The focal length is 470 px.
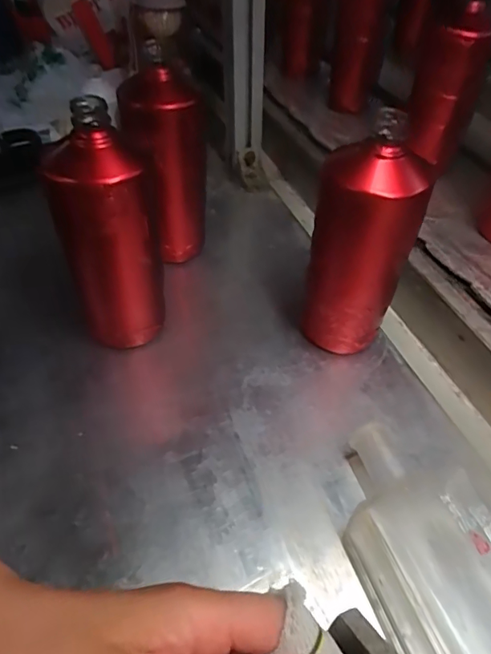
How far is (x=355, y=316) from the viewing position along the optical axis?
0.418 meters

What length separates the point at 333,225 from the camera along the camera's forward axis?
15.17 inches

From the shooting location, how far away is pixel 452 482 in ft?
1.076

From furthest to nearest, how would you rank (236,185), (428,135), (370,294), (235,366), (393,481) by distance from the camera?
(236,185)
(428,135)
(235,366)
(370,294)
(393,481)

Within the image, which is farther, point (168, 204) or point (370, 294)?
point (168, 204)

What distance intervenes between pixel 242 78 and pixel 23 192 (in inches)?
13.41

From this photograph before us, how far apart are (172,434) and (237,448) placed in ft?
0.182

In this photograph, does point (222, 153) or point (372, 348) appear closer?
point (372, 348)

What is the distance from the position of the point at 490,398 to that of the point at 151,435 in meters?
0.298

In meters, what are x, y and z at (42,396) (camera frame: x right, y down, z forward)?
(-0.179, 0.062, 0.417)

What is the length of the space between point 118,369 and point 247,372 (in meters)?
0.120

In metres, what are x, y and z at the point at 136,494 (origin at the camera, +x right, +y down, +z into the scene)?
(-0.083, 0.129, 0.361)

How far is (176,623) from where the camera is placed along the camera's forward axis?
181mm

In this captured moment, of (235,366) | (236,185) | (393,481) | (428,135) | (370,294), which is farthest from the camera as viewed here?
(236,185)

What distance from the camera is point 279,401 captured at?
1.394ft

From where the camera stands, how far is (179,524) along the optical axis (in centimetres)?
34.8

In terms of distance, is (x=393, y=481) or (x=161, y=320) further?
(x=161, y=320)

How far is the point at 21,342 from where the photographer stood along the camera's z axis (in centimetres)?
46.8

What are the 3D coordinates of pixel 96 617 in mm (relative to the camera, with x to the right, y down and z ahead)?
(-56, 109, 176)

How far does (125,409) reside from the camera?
1.341 feet

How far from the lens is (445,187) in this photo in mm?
613

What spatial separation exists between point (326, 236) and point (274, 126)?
0.409 meters

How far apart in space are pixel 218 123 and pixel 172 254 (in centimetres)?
31.2
